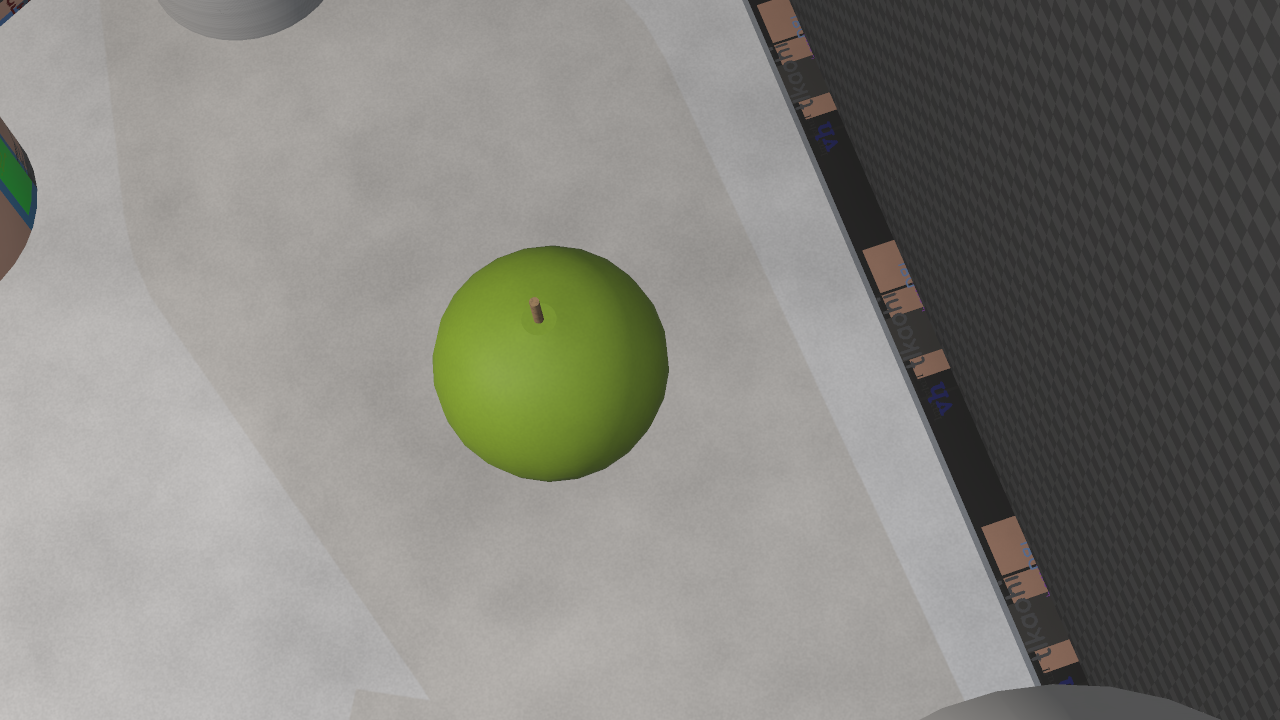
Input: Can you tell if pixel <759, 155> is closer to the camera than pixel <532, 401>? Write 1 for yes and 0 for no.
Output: 0
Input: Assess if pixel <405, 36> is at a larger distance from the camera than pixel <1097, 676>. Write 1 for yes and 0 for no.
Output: 0
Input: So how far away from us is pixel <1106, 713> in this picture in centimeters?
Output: I'd say 25.4 cm.
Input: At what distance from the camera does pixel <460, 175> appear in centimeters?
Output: It's about 57.0 cm away.
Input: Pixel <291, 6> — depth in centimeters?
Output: Its depth is about 58.6 cm.
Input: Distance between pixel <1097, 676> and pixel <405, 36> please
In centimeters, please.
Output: About 78.9 cm, straight-line.
